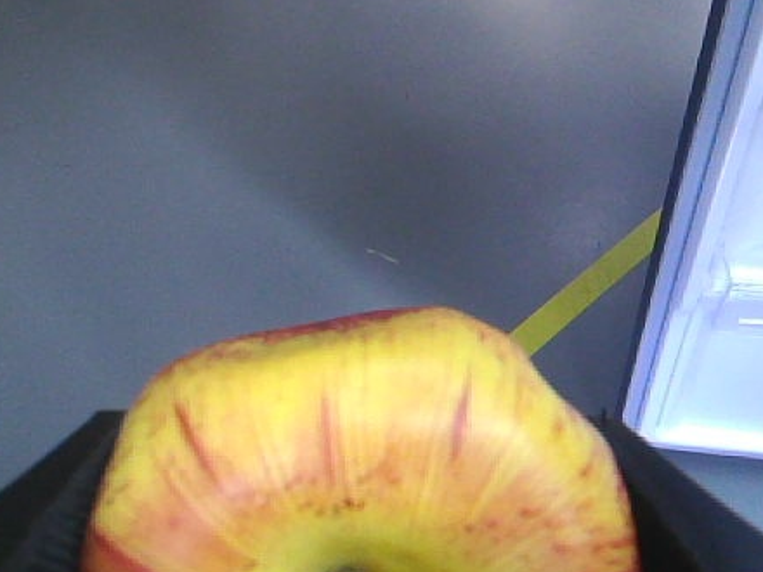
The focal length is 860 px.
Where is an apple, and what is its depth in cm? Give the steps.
Pixel: (354, 510)
Edge pixels: (96, 507), (628, 507)
Size in pixels = 628 - 96 = 532 px
Physical size ≈ 5.6 cm
Distance from the camera = focal length * physical size / size in pixels = 860 * 5.6 / 532 = 9.1 cm
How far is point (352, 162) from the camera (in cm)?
175.0
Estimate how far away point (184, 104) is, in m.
1.936
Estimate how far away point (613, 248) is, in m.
1.525
